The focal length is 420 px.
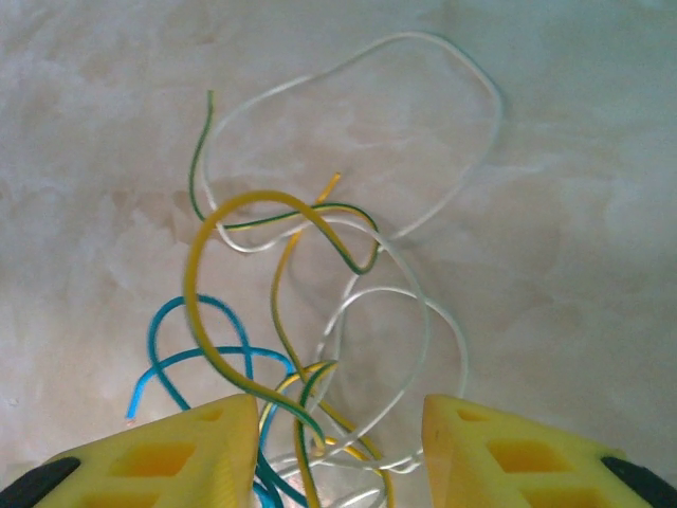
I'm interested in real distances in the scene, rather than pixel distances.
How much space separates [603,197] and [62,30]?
0.873ft

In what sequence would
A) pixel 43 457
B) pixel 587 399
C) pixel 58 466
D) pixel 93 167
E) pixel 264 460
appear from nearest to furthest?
pixel 58 466 < pixel 587 399 < pixel 264 460 < pixel 43 457 < pixel 93 167

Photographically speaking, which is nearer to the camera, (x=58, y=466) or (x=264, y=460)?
(x=58, y=466)

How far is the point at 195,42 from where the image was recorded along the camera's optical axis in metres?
0.175

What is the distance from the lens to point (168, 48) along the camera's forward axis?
0.595 ft

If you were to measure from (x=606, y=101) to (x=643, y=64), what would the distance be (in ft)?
0.039

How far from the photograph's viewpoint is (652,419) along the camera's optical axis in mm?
91

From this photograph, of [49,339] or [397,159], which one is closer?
[397,159]

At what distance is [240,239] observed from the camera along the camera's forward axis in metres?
0.146

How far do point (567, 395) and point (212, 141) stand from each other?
144 millimetres

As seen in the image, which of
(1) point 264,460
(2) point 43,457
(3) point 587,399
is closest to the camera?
(3) point 587,399

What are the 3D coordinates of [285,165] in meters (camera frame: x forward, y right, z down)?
(0.144, -0.019, -0.032)

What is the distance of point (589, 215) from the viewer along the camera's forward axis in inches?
4.06

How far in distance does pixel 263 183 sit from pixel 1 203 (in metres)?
0.164

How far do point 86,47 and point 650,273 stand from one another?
25.5 centimetres

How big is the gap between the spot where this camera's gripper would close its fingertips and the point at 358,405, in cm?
2.7

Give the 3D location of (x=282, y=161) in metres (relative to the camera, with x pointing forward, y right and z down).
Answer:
(0.145, -0.019, -0.034)

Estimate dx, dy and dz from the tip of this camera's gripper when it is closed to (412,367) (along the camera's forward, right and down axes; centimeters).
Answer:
(2.1, 2.0, -0.5)

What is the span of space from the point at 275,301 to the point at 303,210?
31 millimetres

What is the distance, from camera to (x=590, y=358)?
98 mm

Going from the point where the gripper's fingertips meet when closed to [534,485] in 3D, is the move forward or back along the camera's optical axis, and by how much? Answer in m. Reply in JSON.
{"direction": "back", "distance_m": 0.035}

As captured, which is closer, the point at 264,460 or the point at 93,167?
the point at 264,460

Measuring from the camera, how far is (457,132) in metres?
0.121

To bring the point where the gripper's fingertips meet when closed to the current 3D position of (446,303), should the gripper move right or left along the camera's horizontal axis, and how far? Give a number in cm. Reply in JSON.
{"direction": "right", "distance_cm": 2.9}

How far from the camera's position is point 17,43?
0.778 feet

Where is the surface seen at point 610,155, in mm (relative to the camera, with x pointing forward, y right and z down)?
(103, 68, -26)

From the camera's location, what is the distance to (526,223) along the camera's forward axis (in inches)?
4.29
